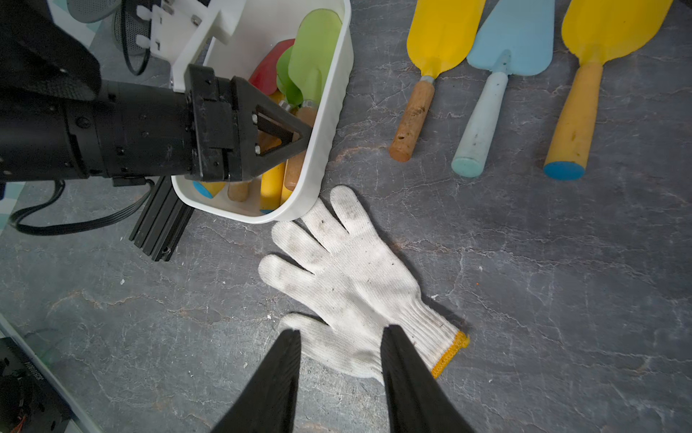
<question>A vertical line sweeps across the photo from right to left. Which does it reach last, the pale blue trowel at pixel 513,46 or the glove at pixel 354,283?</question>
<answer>The glove</answer>
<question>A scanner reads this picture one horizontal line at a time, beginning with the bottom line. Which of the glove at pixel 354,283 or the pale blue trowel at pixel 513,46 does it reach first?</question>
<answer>The glove</answer>
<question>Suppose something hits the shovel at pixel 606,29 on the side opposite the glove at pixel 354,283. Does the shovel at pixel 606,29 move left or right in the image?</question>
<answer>Left</answer>
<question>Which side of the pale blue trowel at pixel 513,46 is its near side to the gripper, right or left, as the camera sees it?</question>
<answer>Left</answer>
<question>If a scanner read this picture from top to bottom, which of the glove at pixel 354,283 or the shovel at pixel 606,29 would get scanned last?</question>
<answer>The glove</answer>
